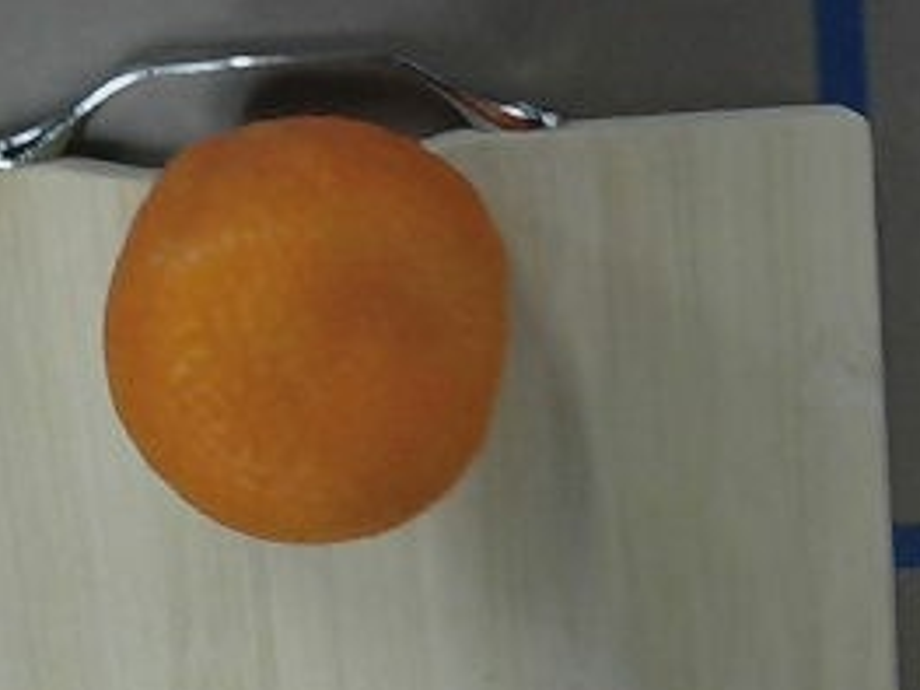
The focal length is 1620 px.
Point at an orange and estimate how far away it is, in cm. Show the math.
Pixel: (306, 323)
Edges: (264, 537), (347, 122)
Apparent span = √((347 - 264)² + (537 - 122)²) = 423 px
Real span ≈ 6.9 cm
Distance = focal length × real span / apparent span = 1620 × 6.9 / 423 = 26.4 cm
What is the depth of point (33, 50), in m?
0.296
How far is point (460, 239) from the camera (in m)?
0.263
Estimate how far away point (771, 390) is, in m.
0.266
